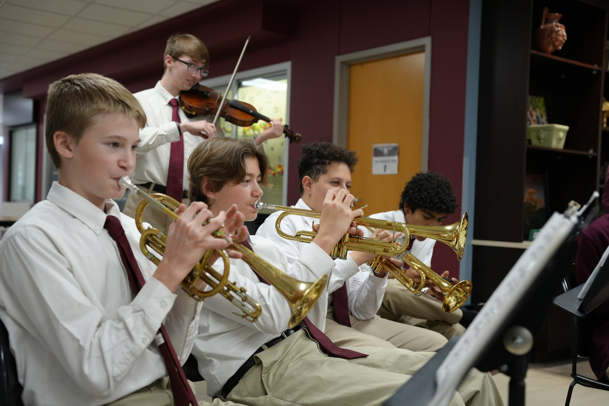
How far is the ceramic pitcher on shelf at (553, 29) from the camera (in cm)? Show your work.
Edge pixels: (547, 7), (547, 53)
Physical size: about 32.3 cm
Size in the image = 53 - 7 = 46 px
Focal length: about 530 px
Depth = focal length * physical size / size in the image = 530 * 32.3 / 46 = 372.2 cm
